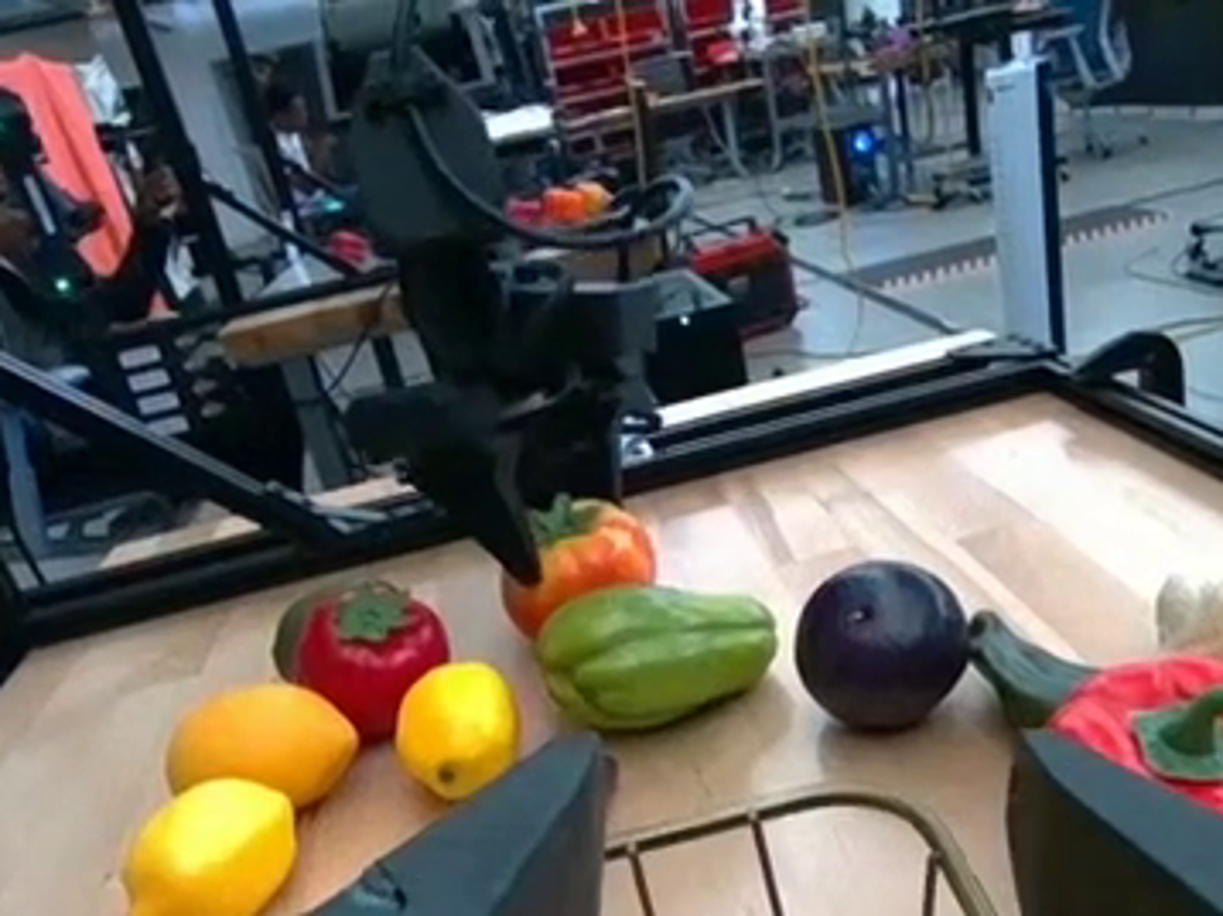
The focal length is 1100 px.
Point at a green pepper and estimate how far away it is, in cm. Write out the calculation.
Position in the image: (650, 651)
Edges: (657, 589), (657, 726)
Span in the image = 726 - 589 = 137 px
Actual span: about 6.0 cm
Depth = focal length * actual span / span in the image = 1100 * 6.0 / 137 = 48.2 cm
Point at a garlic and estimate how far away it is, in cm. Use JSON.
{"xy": [1221, 613], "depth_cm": 41.4}
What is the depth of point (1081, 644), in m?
0.474
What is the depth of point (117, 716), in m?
0.615
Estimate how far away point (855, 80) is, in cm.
490.0
